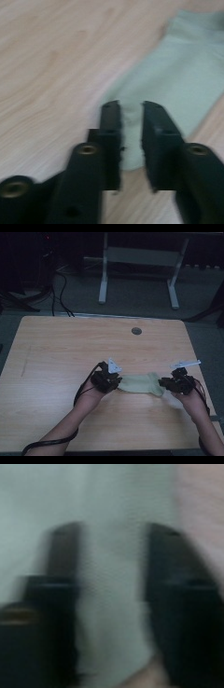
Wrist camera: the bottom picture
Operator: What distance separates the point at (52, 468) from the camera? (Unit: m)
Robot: 0.163 m
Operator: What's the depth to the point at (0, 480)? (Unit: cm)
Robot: 16.2 cm
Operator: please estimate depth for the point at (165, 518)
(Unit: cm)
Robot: 15.1 cm
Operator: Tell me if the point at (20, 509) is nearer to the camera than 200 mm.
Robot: yes
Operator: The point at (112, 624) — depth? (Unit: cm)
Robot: 13.5 cm
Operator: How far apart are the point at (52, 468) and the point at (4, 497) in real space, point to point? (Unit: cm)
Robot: 2.4 cm
